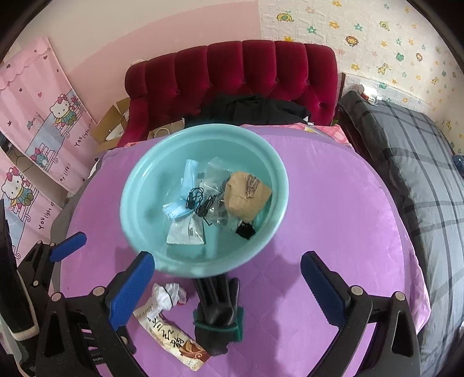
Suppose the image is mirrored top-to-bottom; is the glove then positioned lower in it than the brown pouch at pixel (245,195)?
no
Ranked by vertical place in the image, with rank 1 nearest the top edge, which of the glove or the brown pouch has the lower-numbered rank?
the brown pouch
